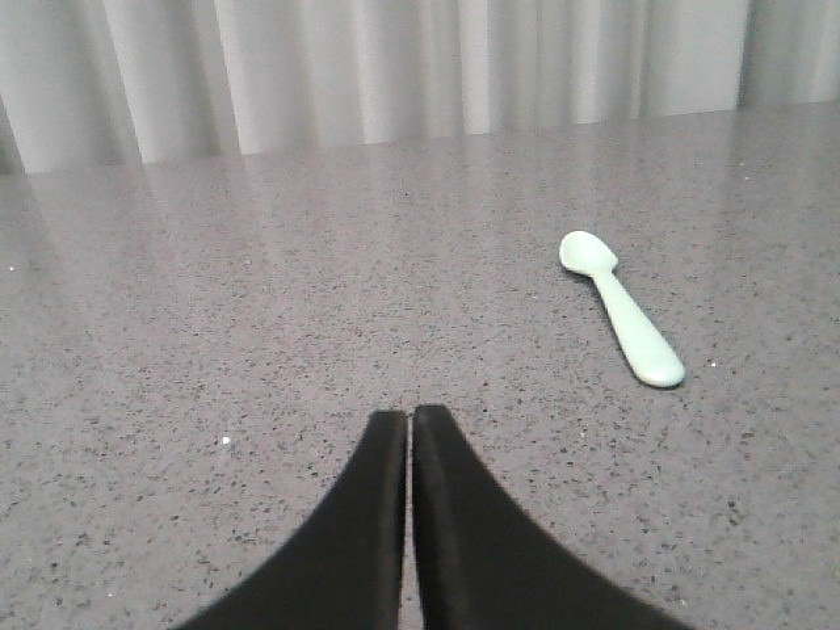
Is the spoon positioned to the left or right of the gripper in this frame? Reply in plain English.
To reach the spoon, the hand has to go right.
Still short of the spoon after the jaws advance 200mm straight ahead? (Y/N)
Y
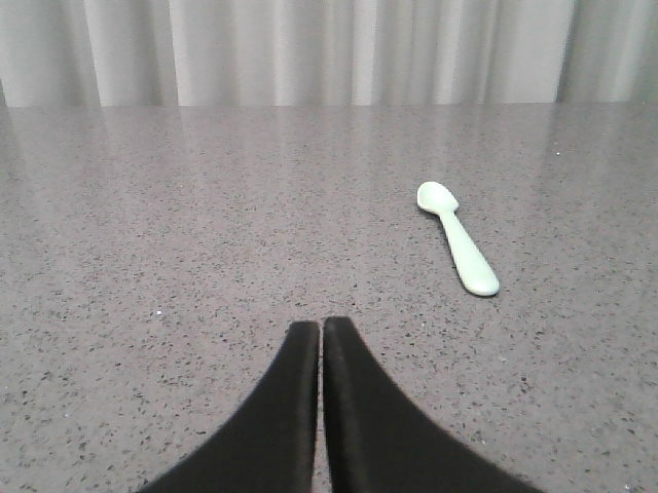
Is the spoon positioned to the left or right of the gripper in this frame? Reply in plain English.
To reach the spoon, the hand has to go right.
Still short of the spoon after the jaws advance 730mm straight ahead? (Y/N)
N
